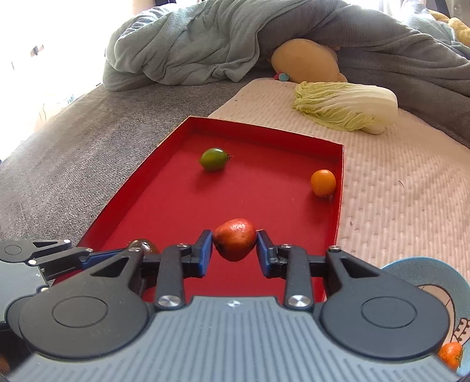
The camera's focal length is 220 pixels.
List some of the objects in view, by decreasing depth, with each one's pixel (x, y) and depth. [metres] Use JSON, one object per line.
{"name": "grey blanket", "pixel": [206, 41], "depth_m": 0.519}
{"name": "tan plush toy", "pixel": [302, 60], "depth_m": 0.442}
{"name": "green cherry tomato", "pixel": [213, 159], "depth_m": 0.281}
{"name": "orange cherry tomato", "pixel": [323, 182], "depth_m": 0.237}

